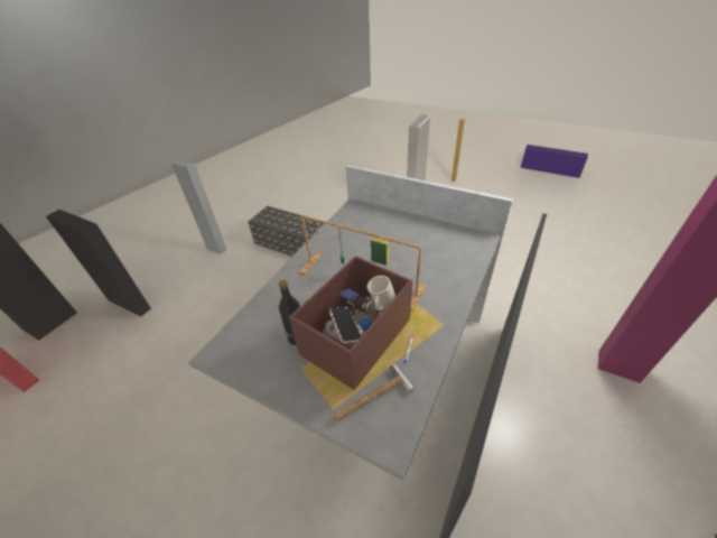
depth check: the sponge at (380, 251) vs the hammer at (376, 392), which is farther
the sponge
Camera-to-mug at (383, 296) range?
1.31 m
So how far away from us is the phone at (345, 325) in this picture?
1.26 m
Find the depth of the spot at pixel (680, 376).
2.00 m
Roughly how far is the sponge at (380, 251) from the phone at (345, 325) in the actual scene?
0.36 m
